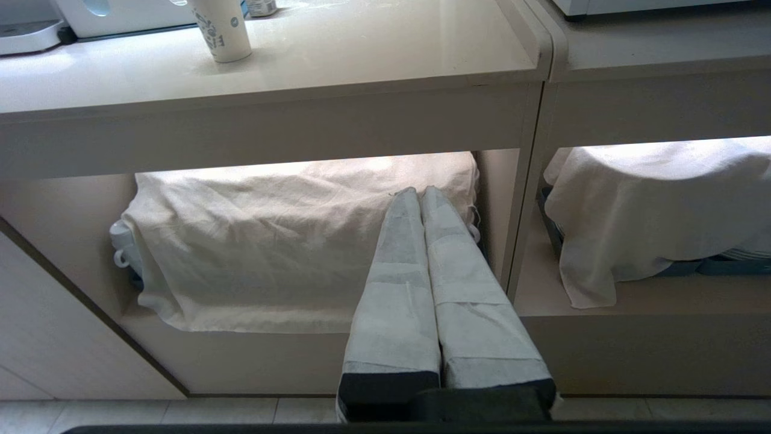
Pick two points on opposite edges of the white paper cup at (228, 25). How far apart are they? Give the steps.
True size ≈ 5.4 cm
Edges: (202, 32), (244, 22)
Apparent size = sqrt((244 - 202)^2 + (32 - 22)^2) = 43 px
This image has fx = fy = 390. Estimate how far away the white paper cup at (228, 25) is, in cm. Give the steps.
Depth = focal length * true size / apparent size = 390 * 5.4 / 43 = 49.0 cm
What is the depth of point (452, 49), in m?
0.478
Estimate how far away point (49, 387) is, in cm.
107.6
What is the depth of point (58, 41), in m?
0.671
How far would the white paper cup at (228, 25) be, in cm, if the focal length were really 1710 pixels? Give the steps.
Depth = focal length * true size / apparent size = 1710 * 5.4 / 43 = 214.7 cm
